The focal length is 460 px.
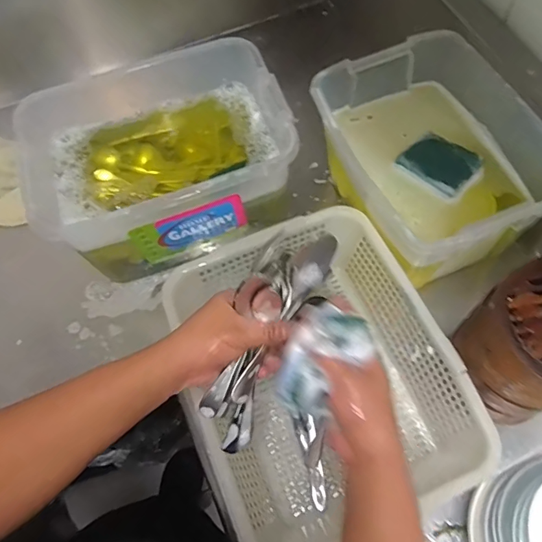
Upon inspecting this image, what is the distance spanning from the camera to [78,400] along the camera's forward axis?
41.0cm

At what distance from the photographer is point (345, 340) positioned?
40.5 cm

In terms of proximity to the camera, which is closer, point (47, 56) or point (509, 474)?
point (509, 474)

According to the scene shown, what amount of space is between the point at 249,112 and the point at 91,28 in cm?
40.3

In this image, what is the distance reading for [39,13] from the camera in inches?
32.24

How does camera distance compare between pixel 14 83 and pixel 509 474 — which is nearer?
pixel 509 474

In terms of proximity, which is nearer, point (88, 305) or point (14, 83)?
point (88, 305)

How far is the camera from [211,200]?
0.613m

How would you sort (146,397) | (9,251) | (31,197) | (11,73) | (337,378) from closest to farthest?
(337,378) < (146,397) < (31,197) < (9,251) < (11,73)

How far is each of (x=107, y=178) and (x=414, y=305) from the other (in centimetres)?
46.9

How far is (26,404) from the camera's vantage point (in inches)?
15.87

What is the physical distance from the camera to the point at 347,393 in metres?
0.382

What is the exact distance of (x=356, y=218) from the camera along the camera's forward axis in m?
0.638

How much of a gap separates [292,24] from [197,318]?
766 mm

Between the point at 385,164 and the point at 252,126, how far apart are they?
0.683 ft

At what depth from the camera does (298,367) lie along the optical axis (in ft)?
1.332

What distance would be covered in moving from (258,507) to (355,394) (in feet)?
0.780

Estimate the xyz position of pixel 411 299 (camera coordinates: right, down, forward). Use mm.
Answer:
(183, 37, 592)

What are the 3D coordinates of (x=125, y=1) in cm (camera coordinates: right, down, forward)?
(-26.3, -48.9, 86.9)

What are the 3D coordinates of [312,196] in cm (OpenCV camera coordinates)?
(7.4, -12.9, 80.6)

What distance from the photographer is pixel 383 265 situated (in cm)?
62.8

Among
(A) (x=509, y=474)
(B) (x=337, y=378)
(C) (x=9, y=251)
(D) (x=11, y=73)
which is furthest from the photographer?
(D) (x=11, y=73)

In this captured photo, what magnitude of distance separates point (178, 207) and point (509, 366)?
42.3 centimetres
